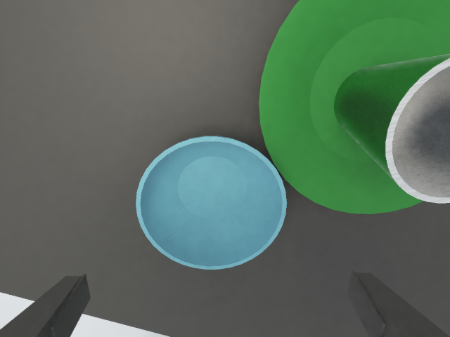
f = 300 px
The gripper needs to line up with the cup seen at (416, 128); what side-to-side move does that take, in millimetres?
128 millimetres right

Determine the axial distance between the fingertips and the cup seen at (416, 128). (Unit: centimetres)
8.7 centimetres

